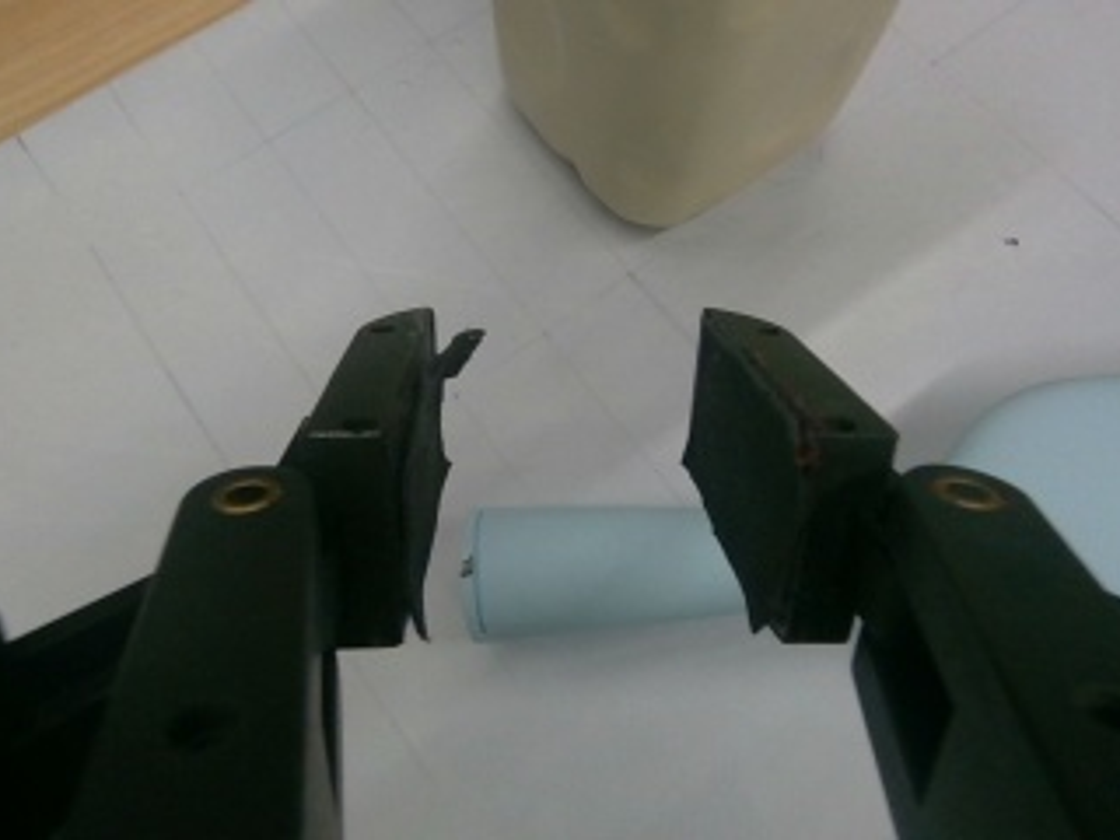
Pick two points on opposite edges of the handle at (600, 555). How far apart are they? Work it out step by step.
Physical size ≈ 2.6 cm
Edges: (599, 505), (603, 623)
Size in pixels = √((603 − 599)² + (623 − 505)²) = 118 px
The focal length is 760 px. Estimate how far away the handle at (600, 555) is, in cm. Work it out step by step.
Depth = focal length × physical size ÷ size in pixels = 760 × 2.6 ÷ 118 = 16.7 cm
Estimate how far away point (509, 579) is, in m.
0.163
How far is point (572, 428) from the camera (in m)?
0.203
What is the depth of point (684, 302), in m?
0.213
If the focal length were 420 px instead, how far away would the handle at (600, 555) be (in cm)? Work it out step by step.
Depth = focal length × physical size ÷ size in pixels = 420 × 2.6 ÷ 118 = 9.3 cm
